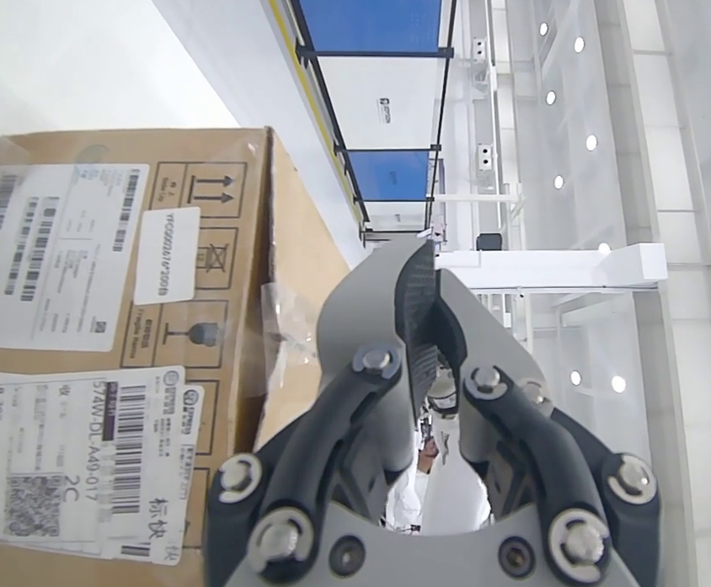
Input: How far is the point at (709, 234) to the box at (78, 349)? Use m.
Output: Around 5.753 m.
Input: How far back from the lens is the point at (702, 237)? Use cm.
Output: Approximately 408.2 cm.
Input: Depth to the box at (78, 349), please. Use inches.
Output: Approximately 8.2 in.
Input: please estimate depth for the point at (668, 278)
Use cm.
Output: Maybe 413.1 cm.
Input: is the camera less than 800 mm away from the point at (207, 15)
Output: no
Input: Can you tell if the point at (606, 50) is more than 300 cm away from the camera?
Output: yes
